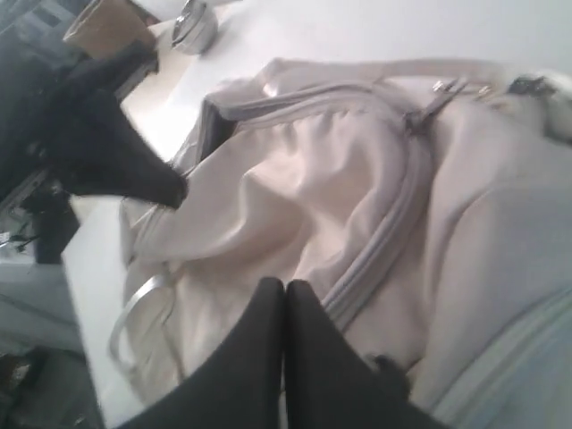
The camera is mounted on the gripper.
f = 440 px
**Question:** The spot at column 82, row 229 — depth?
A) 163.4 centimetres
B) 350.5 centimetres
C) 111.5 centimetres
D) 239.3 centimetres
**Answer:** C

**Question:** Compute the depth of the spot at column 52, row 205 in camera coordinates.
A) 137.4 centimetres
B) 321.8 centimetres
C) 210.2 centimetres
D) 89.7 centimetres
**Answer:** A

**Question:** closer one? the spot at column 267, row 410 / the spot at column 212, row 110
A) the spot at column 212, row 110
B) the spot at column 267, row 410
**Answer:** B

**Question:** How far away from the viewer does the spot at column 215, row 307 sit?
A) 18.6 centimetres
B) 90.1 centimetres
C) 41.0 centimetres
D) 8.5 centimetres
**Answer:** C

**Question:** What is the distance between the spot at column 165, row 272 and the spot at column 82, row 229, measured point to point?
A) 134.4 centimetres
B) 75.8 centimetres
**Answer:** B

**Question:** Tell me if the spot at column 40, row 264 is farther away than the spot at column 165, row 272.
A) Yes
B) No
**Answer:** A

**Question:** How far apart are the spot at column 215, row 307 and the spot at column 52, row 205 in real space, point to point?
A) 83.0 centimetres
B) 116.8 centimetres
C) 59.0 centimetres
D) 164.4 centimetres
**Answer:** B

